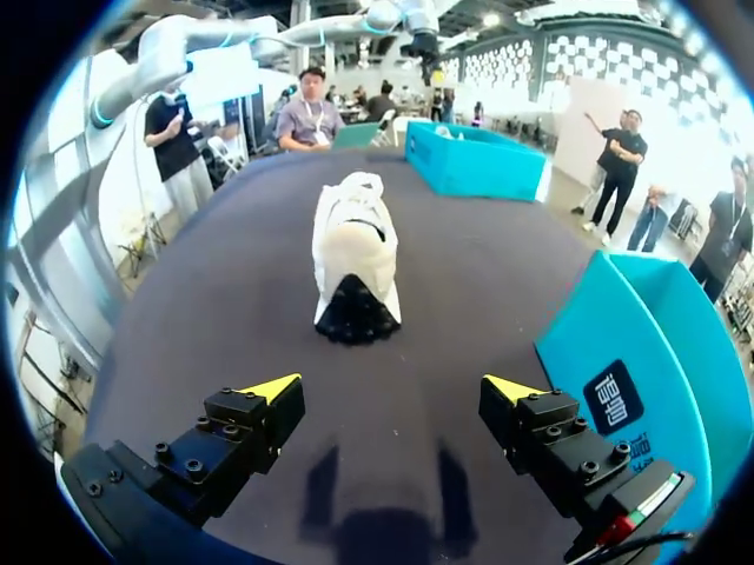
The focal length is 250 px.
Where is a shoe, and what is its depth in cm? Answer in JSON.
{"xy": [355, 240], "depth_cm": 19.4}
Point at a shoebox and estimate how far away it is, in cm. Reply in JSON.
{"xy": [488, 165], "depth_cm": 49.4}
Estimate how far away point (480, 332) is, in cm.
26.6
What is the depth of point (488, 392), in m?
0.107
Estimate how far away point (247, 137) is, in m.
3.562
